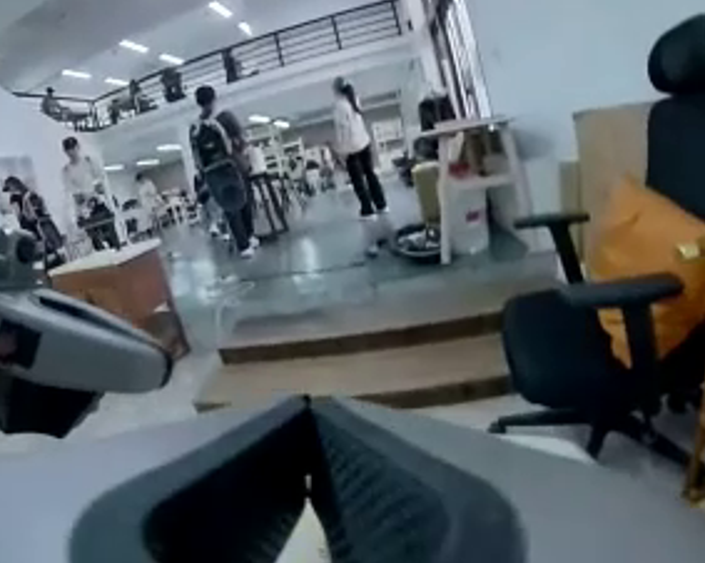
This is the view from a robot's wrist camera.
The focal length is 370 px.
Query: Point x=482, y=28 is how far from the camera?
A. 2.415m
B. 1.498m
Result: A
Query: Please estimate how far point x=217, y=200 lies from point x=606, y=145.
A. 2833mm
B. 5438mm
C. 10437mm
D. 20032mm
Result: A
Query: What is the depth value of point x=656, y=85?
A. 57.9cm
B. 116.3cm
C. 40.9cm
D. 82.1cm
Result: D
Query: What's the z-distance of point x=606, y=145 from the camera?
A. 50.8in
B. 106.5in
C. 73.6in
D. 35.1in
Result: A
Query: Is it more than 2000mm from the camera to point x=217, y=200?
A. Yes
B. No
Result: A
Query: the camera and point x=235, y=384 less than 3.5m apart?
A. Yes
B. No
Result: A
